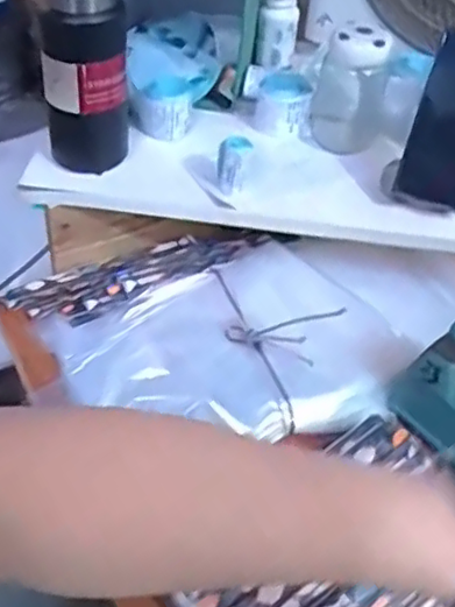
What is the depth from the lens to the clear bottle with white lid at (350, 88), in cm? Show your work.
Edges: (360, 24), (338, 154)
Physical size parallel to the image plane ≈ 14.3 cm
Apparent size = √((360 − 338)² + (154 − 24)²) = 132 px
Focal length ≈ 710 px
Distance = focal length × physical size ÷ apparent size = 710 × 14.3 ÷ 132 = 76.9 cm
